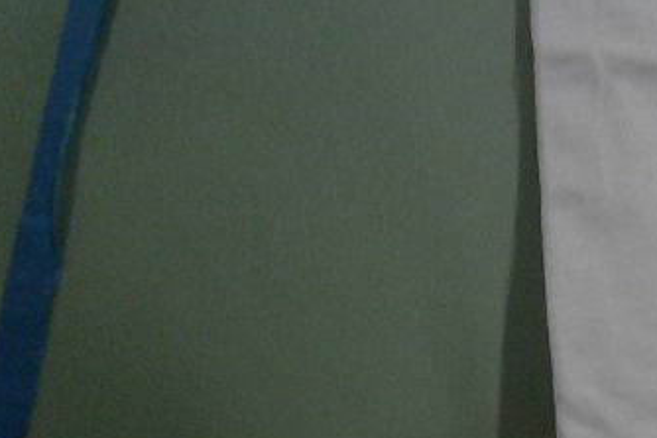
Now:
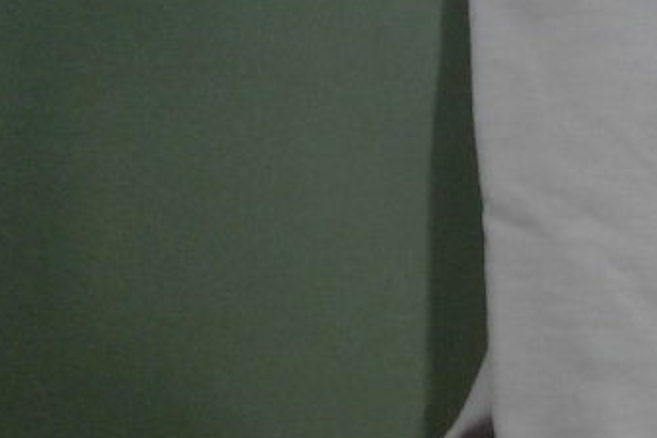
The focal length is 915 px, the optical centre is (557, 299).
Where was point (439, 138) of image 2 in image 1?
[519, 339]
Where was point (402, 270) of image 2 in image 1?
out of view
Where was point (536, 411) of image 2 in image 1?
out of view
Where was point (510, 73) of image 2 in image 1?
[582, 280]
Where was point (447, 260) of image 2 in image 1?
out of view
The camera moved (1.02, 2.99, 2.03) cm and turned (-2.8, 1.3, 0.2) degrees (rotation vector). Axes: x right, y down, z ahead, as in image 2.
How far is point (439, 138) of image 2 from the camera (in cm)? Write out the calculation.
In image 1: (519, 339)
Lens distortion: small
Without the rotation = (519, 339) rotated by (2.8, -1.3, -0.2) degrees = (498, 294)
Parallax in y = 294 - 138 = 156 px
Pixels from centre = 294 - 299 = -5 px
Depth = (focal length * move down - pixels from centre * move ahead) / parallax = (915 * 2.99 - (-5) * 2.03) / 156 = (2735.85 - (-10.15)) / 156 = 2746 / 156 = 17.6 cm
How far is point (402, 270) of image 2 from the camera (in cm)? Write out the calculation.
In image 1: out of view, so can't triangulate
Estimated depth ~ 17.1 cm
